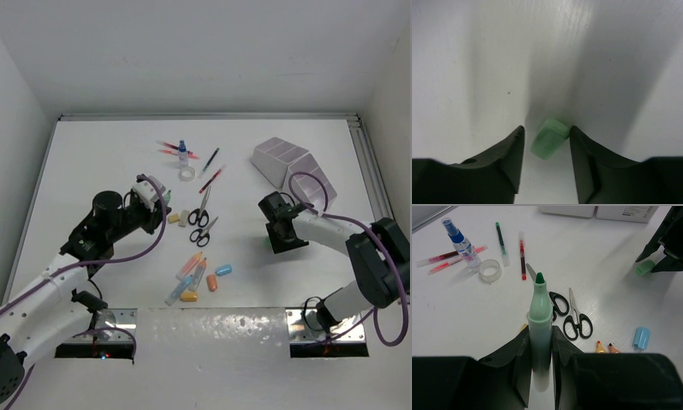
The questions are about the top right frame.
How wide does the hand have to open to take the green cap at (548, 138)?
Edge to edge, the green cap at (548, 138) spans 2 centimeters.
Report the depth value at the green cap at (548, 138).
From the lens, the green cap at (548, 138) is about 14 centimeters away.
